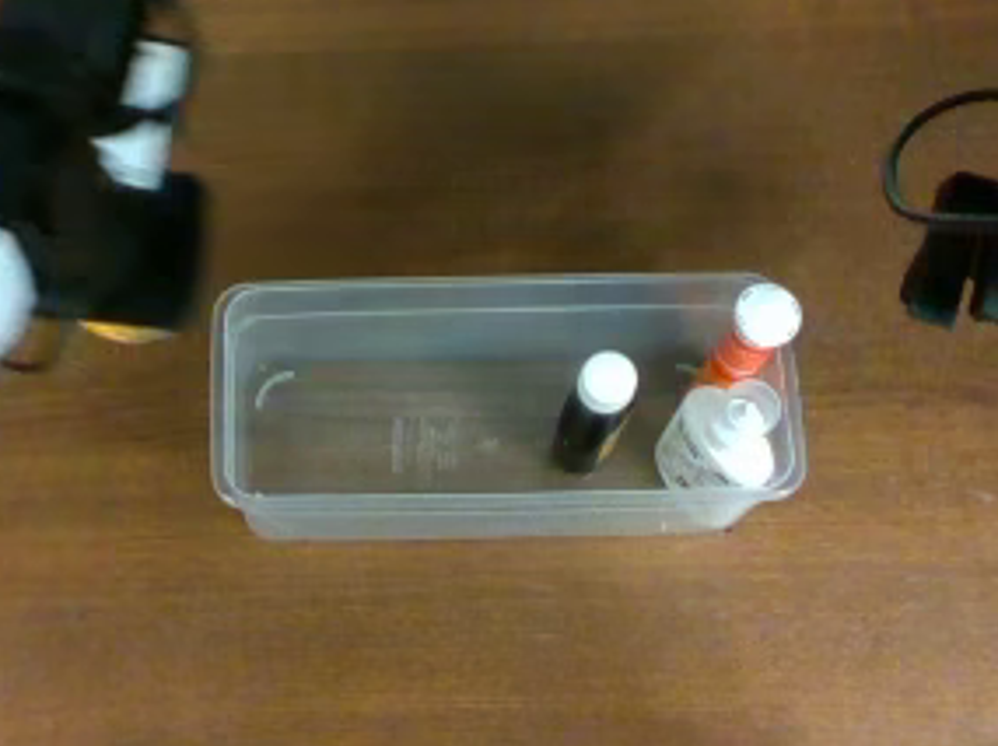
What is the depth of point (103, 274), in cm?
64.6
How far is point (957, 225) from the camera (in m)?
0.70
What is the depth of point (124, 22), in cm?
59.1
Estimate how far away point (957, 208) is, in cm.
70.7
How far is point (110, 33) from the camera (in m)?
0.59
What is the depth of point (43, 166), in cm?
50.5
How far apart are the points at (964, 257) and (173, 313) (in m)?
0.35
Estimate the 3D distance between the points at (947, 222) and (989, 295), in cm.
4.2
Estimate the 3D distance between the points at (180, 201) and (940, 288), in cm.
33.7
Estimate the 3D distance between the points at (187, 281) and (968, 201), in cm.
34.6
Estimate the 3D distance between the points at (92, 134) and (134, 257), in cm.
12.7
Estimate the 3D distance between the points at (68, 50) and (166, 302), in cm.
14.3
